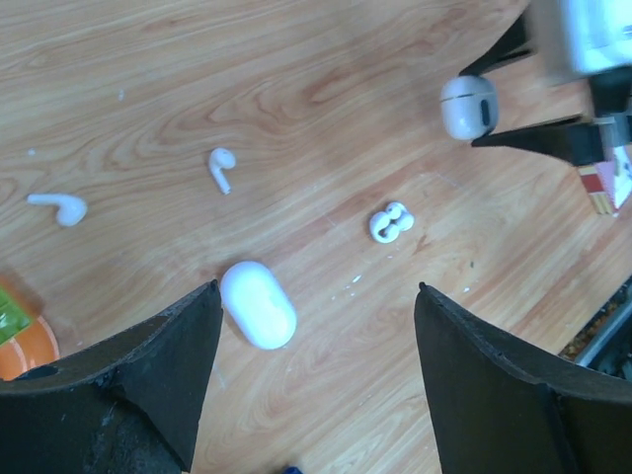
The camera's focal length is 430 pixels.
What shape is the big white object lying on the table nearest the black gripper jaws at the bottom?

A rounded, elongated capsule

Pixel (534,175) vs pixel (205,245), which is nearer the lens?

Measured from the camera, the closer of pixel (534,175) and pixel (205,245) is pixel (205,245).

Can you tell how far pixel (12,81) is from the camera?

The scene depth at pixel (12,81) is 10.0 in.

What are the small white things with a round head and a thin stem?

They look like wireless earbuds.

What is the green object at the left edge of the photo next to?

It is next to an orange object with a rounded edge.

How far is the white oval capsule at (259,304) from where the picture was taken?

Along the camera's viewing axis, the white oval capsule at (259,304) is 11.6 in out.

